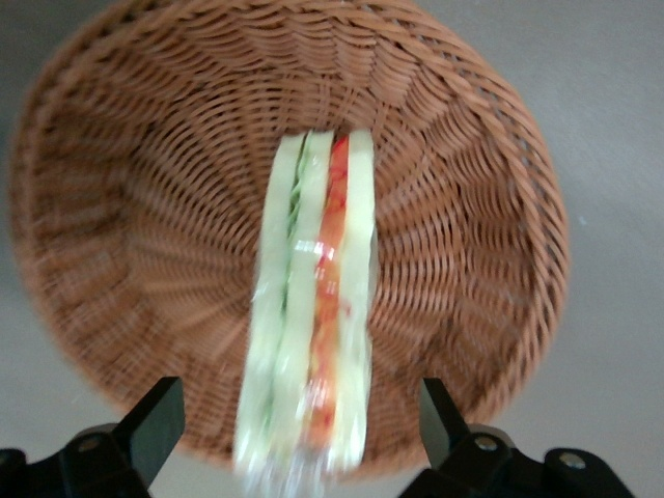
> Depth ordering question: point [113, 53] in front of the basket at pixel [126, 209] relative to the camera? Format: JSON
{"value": true}
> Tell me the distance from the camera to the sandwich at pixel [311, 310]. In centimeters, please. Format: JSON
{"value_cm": 16.6}
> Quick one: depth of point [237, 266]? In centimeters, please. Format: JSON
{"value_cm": 25.6}
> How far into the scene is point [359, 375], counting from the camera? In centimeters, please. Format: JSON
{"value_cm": 16.5}
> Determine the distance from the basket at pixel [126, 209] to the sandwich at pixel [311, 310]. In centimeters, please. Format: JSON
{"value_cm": 15.4}
